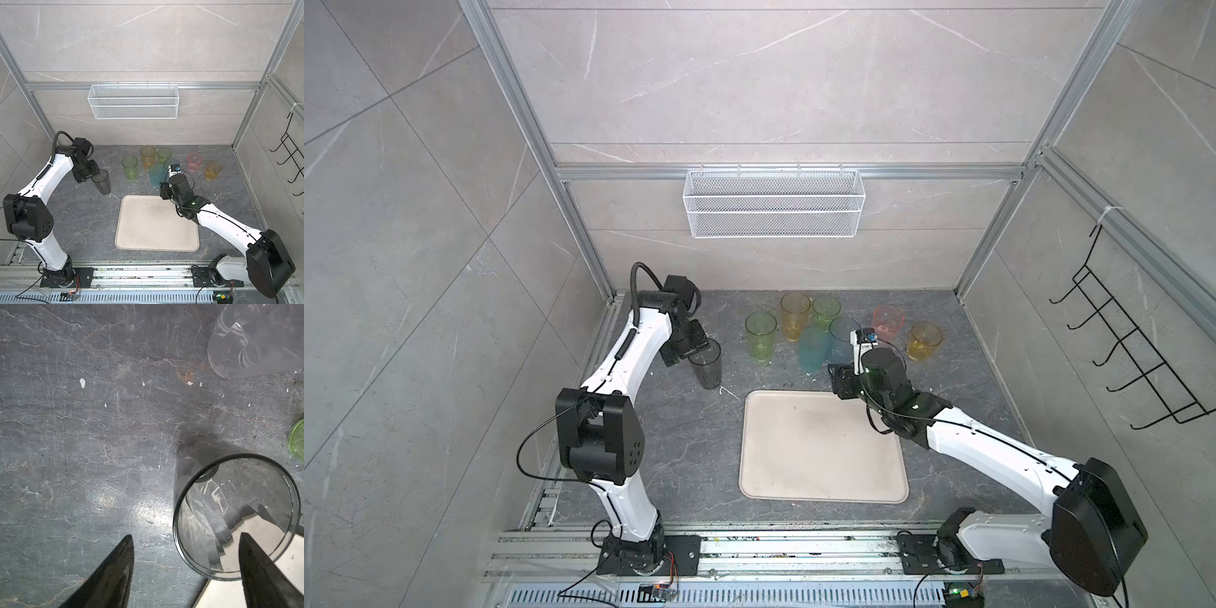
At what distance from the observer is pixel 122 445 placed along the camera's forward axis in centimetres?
23.8

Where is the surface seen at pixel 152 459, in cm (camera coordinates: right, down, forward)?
(0.3, 0.4, 23.9)

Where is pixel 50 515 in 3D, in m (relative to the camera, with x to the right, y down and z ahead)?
(-0.133, 0.075, 0.270)

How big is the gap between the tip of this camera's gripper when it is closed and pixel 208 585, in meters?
0.252

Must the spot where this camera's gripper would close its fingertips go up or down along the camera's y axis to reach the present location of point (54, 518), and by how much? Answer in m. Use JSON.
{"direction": "down", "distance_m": 0.033}

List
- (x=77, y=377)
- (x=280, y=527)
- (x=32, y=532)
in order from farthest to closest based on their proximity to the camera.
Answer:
(x=32, y=532), (x=77, y=377), (x=280, y=527)

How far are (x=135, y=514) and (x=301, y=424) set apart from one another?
0.266 m

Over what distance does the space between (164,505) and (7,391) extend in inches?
9.05

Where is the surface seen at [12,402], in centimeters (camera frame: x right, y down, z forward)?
(-15.8, -6.0, 23.6)

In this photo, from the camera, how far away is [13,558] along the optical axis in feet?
0.950

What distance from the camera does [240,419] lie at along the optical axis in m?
0.215

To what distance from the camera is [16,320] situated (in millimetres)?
214

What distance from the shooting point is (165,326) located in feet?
0.651

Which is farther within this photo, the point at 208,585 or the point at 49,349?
the point at 208,585

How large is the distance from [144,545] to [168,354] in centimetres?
25.5

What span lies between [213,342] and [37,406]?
8.87 inches

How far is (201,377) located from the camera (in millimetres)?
208

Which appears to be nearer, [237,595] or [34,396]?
[34,396]

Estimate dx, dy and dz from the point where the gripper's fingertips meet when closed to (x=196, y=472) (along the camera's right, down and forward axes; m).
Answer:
(0.007, -0.038, 0.002)

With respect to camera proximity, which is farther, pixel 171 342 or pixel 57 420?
pixel 57 420

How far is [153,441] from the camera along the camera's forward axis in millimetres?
233

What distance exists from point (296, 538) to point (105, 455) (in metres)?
0.328

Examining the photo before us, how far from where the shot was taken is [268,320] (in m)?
0.183

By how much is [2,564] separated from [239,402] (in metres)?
0.390

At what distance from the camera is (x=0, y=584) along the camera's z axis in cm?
30.1

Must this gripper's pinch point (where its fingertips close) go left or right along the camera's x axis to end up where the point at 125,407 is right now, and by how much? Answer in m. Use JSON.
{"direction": "left", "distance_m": 0.050}

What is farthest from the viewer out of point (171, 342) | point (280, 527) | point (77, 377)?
point (77, 377)
